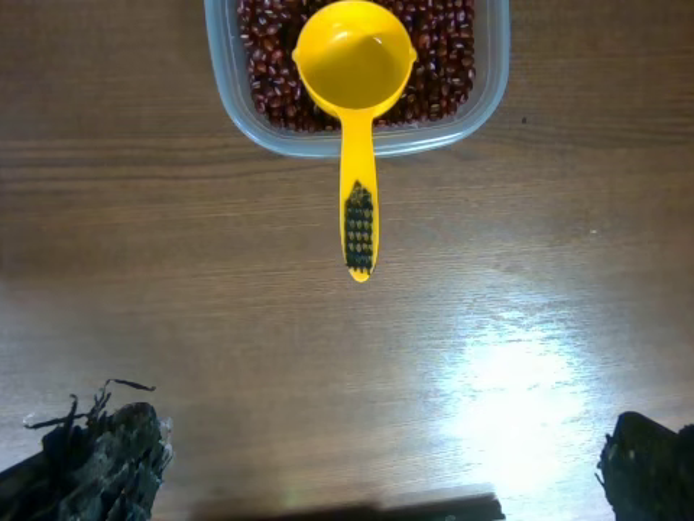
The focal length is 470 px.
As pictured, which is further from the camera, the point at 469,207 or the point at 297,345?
the point at 297,345

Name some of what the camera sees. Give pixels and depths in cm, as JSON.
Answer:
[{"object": "yellow scoop", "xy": [352, 58], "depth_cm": 27.4}]

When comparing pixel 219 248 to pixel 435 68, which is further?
pixel 219 248

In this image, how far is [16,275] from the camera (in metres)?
0.362

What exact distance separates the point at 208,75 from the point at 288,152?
10.2 cm

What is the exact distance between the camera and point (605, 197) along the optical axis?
348 mm

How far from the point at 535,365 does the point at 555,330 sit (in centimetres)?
3.5

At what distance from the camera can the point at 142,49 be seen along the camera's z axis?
31.9 centimetres

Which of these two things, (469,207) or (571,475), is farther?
(571,475)

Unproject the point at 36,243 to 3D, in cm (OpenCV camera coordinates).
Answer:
(-22.1, -1.2, 35.5)

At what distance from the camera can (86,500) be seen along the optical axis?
0.078 metres

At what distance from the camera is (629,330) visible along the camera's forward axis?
380mm

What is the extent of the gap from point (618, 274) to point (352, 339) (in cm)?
22.4

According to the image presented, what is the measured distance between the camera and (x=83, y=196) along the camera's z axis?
13.60 inches

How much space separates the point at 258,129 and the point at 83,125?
0.147 metres

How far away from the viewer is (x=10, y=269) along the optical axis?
0.360 m

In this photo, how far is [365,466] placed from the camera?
415mm

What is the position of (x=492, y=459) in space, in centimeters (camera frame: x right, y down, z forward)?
(13.3, 18.1, 41.5)
